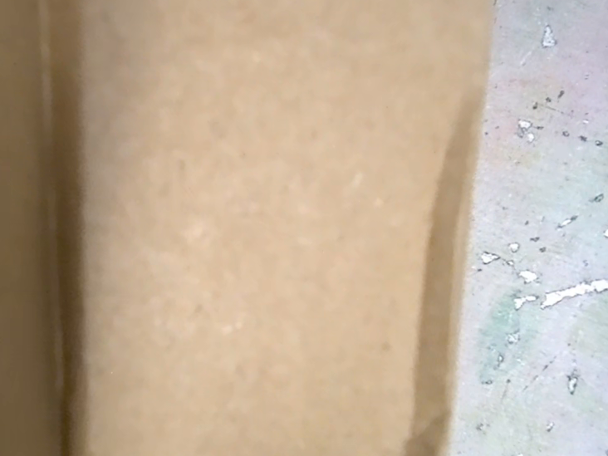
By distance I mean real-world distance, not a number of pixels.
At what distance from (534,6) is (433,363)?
0.656 ft

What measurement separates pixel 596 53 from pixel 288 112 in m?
0.21

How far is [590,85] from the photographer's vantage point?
232 millimetres

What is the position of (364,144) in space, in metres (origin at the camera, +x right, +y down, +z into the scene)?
(0.006, -0.008, 0.064)

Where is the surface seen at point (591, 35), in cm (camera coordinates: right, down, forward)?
(10.2, -6.3, 23.3)

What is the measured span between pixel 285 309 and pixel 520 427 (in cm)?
19.5

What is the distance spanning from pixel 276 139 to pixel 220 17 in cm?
1.3

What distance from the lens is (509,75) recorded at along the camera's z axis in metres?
0.23

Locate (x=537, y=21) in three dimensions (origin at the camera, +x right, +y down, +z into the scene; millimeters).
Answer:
(84, -69, 232)

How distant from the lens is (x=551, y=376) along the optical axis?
0.739ft

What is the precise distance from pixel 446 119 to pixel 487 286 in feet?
0.56

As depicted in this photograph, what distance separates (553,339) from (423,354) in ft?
0.59

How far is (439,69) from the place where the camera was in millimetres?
67

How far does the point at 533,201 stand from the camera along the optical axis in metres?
0.23

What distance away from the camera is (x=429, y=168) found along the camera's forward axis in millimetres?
66

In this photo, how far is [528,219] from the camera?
0.23 m

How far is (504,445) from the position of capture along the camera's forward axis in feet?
0.73

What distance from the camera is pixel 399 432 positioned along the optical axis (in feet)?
0.21
